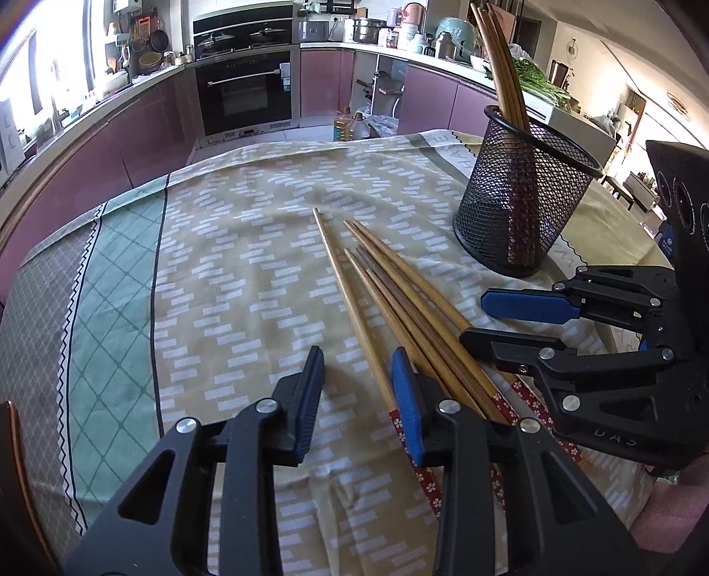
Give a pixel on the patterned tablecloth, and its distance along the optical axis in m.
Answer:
(x=231, y=284), 0.149 m
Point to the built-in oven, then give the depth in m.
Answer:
(x=244, y=93), 1.614 m
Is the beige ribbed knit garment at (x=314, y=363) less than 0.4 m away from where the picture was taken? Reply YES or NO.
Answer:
Can't see any beige ribbed knit garment.
